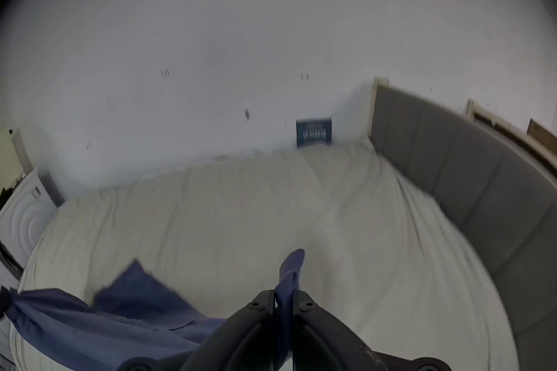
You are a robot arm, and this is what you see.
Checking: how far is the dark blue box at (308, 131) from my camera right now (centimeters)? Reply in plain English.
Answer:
Seen from the camera, the dark blue box at (308, 131) lies at a depth of 90 cm.
